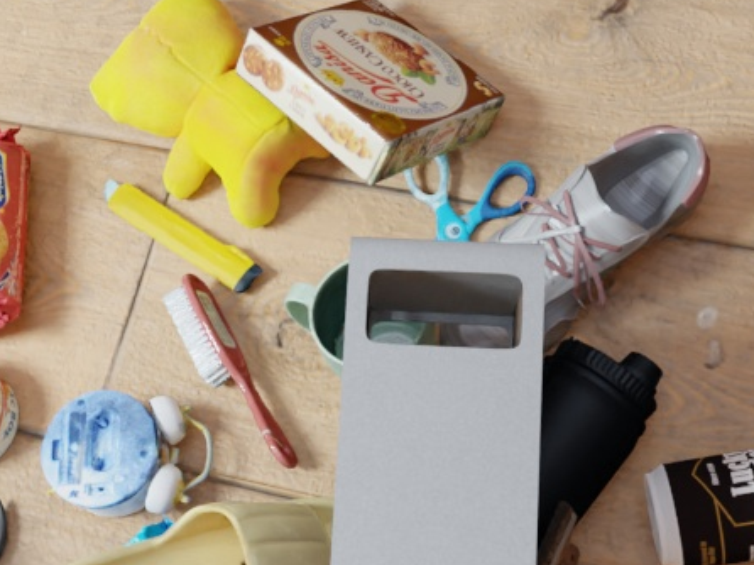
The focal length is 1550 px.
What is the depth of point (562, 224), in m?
1.04
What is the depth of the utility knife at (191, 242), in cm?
120.0
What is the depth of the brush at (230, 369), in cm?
114.2
